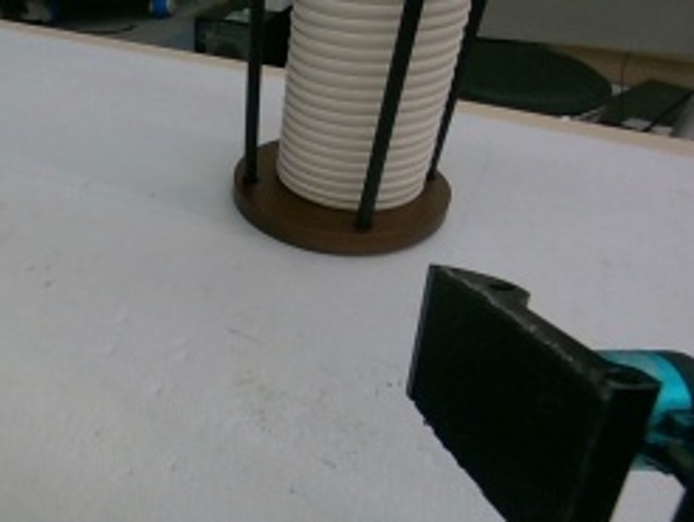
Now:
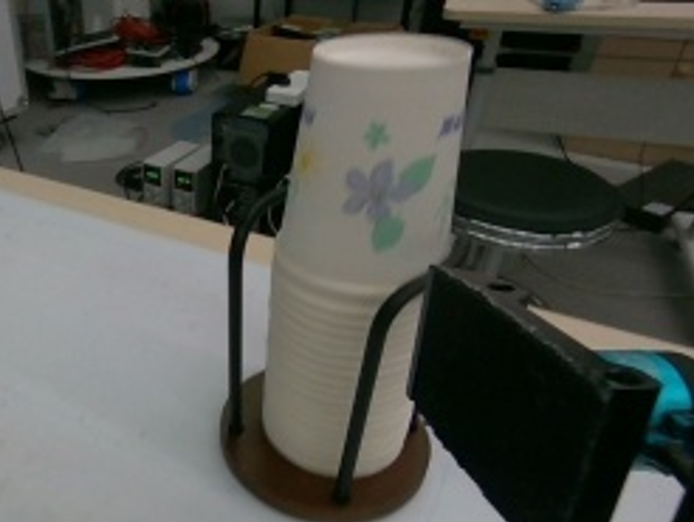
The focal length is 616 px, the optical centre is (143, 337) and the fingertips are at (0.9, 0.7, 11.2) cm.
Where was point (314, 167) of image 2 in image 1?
out of view
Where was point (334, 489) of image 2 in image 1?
[355, 219]
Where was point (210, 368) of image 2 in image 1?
[216, 147]
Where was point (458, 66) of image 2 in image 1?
out of view
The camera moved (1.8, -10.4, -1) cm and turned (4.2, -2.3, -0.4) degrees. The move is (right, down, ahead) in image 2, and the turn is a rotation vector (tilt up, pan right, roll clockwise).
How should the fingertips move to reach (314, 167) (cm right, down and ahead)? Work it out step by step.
Same point in image 1: out of view, so can't triangulate
Estimated depth: about 22.9 cm
Right of the camera = (x - centre x) * depth / focal length = (314 - 143) * 22.9 / 616 = 6.4 cm
Down from the camera = (y - centre y) * depth / focal length = (167 - 337) * 22.9 / 616 = -6.3 cm
Offset = (right, down, depth) - fingertips = (6.4, -6.3, 22.9) - (0.9, 0.7, 11.2) = (5.5, -7.0, 11.7) cm
Between the fingers? no
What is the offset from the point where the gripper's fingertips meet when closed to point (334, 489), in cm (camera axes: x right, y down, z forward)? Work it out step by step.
Same point in image 1: (355, 219)
Lens distortion: small
With the camera's turn undone = (355, 219) rotated by (-4.2, 2.3, 0.4) degrees = (381, 265)
Parallax in y = 265 - 489 = -224 px
Pixels from centre = 265 - 337 = -72 px
Depth = (focal length * move down - pixels from centre * move ahead) / parallax = (616 * (-10.4) - (-72) * (-1)) / (-224) = (-6406.4 - 72) / (-224) = -6478.4 / (-224) = 28.9 cm
Right of the camera = (x - centre x) * depth / focal length = (334 - 143) * 28.9 / 616 = 9.0 cm
Down from the camera = (y - centre y) * depth / focal length = (489 - 337) * 28.9 / 616 = 7.1 cm
Offset = (right, down, depth) - fingertips = (9.0, 7.1, 28.9) - (0.9, 0.7, 11.2) = (8.1, 6.4, 17.7) cm
Between the fingers? no
